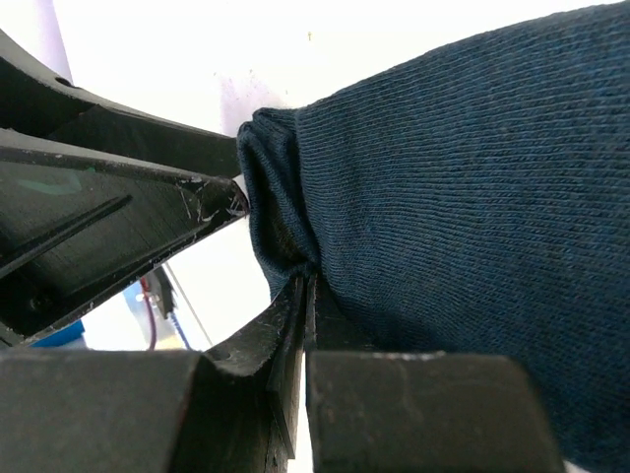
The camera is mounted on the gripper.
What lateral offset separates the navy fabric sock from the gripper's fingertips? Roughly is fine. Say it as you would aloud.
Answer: Thirty-three millimetres to the right.
